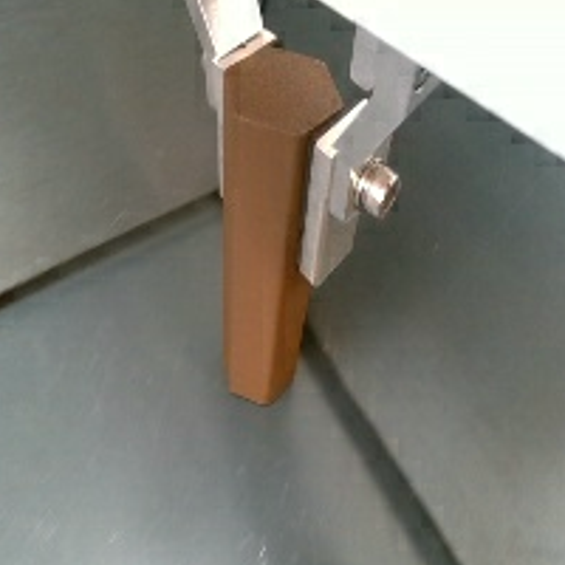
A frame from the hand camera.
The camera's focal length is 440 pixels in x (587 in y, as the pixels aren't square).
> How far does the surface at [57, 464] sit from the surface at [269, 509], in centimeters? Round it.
8 centimeters
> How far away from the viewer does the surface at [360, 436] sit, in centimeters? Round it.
18 centimeters
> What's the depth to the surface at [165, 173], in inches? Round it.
9 inches
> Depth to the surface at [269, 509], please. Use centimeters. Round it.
16 centimeters
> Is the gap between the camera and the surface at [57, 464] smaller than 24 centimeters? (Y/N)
Y
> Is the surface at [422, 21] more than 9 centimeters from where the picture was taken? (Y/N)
N
